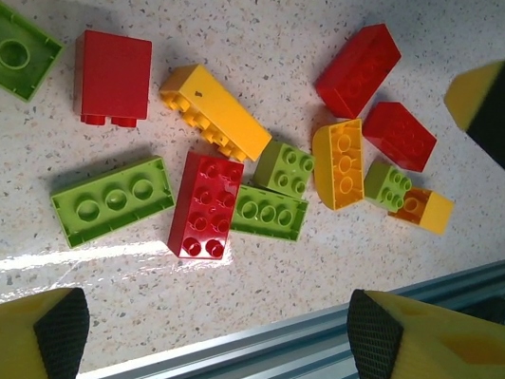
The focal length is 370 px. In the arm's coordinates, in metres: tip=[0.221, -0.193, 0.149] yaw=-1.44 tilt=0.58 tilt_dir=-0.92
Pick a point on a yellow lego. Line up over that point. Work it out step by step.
Yellow lego: pixel (190, 91)
Going straight down, the gripper lands at: (103, 195)
Gap right in the picture ≈ 0.043 m
Gap up in the picture ≈ 0.056 m
Picture right, in the arm's axes = (cos(yaw), sin(yaw)) = (cos(-1.44), sin(-1.44)) = (0.130, -0.991)
Picture up, in the arm's axes = (-sin(yaw), cos(yaw)) = (0.991, 0.130)
Move = gap right × picture right + gap up × picture up = 0.043 × (0.130, -0.991) + 0.056 × (0.991, 0.130) = (0.061, -0.035) m
New position = tip + move = (0.221, -0.193) + (0.061, -0.035) = (0.282, -0.228) m
Distance to move = √(0.061² + (-0.035)²) = 0.070 m
Lined up already (within 0.02 m)? 0.070 ≥ 0.02, so no
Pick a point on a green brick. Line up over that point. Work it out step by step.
Green brick: pixel (9, 49)
Going straight down, the gripper lands at: (103, 195)
Gap right in the picture ≈ -0.040 m
Gap up in the picture ≈ 0.074 m
Picture right, in the arm's axes = (cos(yaw), sin(yaw)) = (cos(-1.44), sin(-1.44)) = (0.130, -0.991)
Picture up, in the arm's axes = (-sin(yaw), cos(yaw)) = (0.991, 0.130)
Move = gap right × picture right + gap up × picture up = -0.040 × (0.130, -0.991) + 0.074 × (0.991, 0.130) = (0.068, 0.049) m
New position = tip + move = (0.221, -0.193) + (0.068, 0.049) = (0.289, -0.144) m
Distance to move = √(0.068² + 0.049²) = 0.084 m
Lined up already (within 0.02 m)? 0.084 ≥ 0.02, so no
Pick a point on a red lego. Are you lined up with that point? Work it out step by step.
Red lego: pixel (350, 80)
Going straight down, the gripper lands at: (103, 195)
Gap right in the picture ≈ 0.169 m
Gap up in the picture ≈ 0.065 m
Picture right, in the arm's axes = (cos(yaw), sin(yaw)) = (cos(-1.44), sin(-1.44)) = (0.130, -0.991)
Picture up, in the arm's axes = (-sin(yaw), cos(yaw)) = (0.991, 0.130)
Move = gap right × picture right + gap up × picture up = 0.169 × (0.130, -0.991) + 0.065 × (0.991, 0.130) = (0.086, -0.159) m
New position = tip + move = (0.221, -0.193) + (0.086, -0.159) = (0.307, -0.352) m
Distance to move = √(0.086² + (-0.159)²) = 0.181 m
Lined up (within 0.02 m)? 0.181 ≥ 0.02, so no
